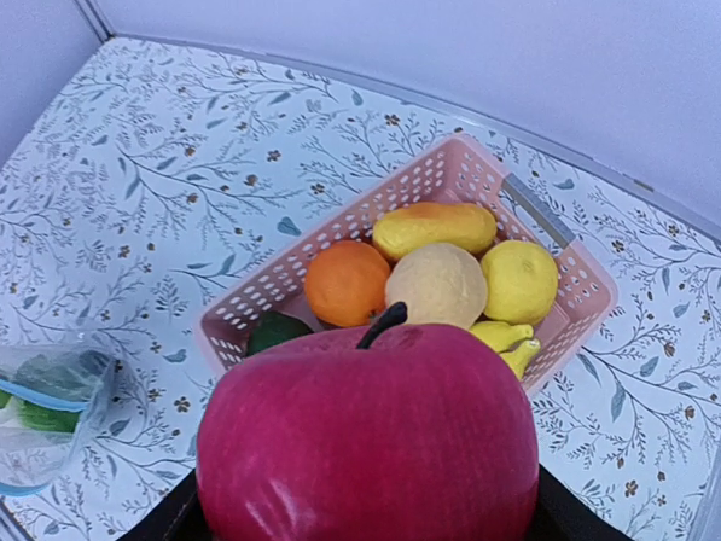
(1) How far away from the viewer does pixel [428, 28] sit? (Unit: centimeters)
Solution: 39.8 centimeters
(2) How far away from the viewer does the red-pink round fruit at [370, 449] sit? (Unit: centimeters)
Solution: 5.9 centimeters
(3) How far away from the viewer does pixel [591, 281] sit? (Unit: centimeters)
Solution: 30.9 centimeters
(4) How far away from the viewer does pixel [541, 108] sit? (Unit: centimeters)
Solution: 42.4 centimeters
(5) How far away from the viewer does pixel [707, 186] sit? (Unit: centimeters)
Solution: 37.0 centimeters
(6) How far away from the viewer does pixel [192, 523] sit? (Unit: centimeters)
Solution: 6.8 centimeters
